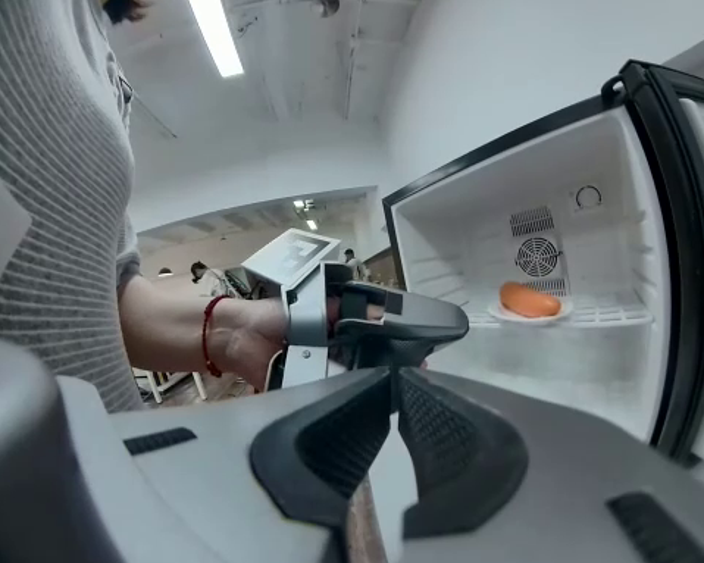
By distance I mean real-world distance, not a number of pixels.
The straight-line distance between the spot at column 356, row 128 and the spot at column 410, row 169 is 1.28 metres.
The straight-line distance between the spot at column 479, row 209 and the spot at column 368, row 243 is 3.30 metres.
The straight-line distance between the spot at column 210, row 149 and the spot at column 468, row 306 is 3.46 metres.
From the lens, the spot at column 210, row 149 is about 2.49 metres away.
